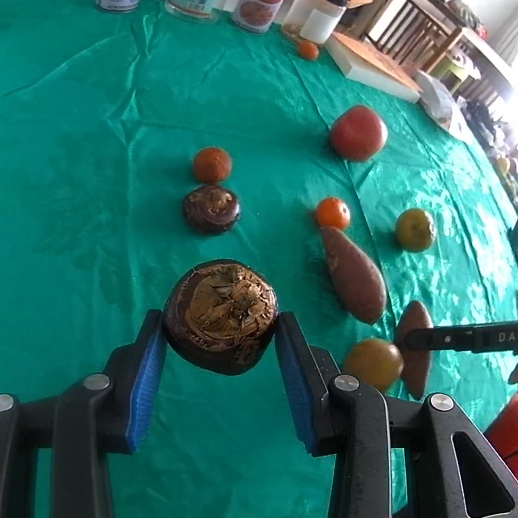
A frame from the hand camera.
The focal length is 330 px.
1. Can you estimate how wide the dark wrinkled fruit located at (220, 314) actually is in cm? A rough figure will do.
Around 4cm.
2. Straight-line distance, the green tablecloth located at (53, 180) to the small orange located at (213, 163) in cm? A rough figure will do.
Around 13cm.
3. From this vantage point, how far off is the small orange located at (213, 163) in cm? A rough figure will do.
Around 25cm.
